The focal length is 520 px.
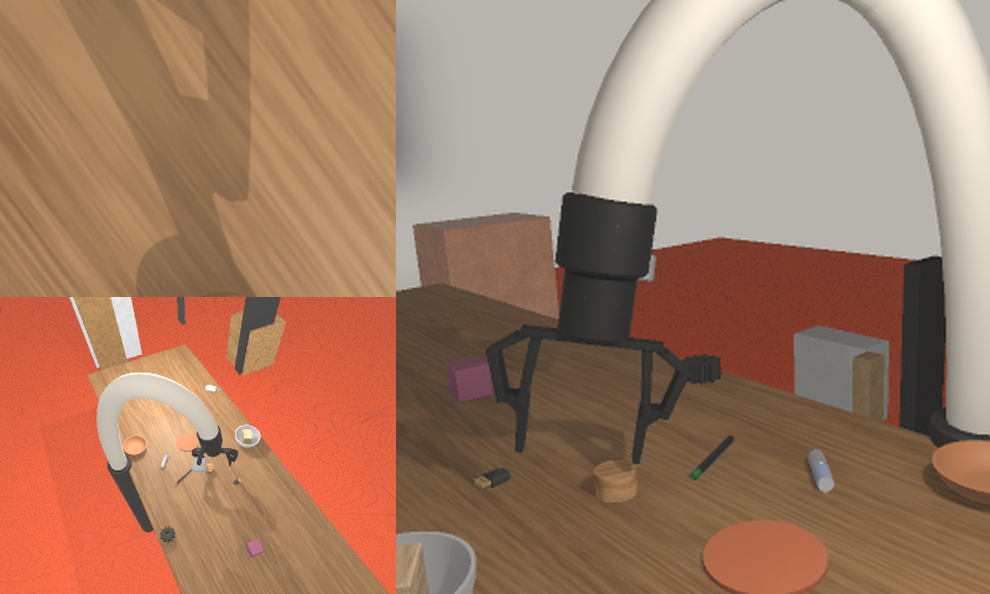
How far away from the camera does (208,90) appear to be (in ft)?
0.54

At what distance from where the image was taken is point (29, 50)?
0.575 ft

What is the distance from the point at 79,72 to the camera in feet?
0.57

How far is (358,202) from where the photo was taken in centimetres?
15.9

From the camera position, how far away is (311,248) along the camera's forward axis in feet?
0.54

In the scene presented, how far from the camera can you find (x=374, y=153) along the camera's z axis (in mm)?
157

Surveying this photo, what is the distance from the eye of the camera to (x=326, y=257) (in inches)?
6.40

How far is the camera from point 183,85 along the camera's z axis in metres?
0.17
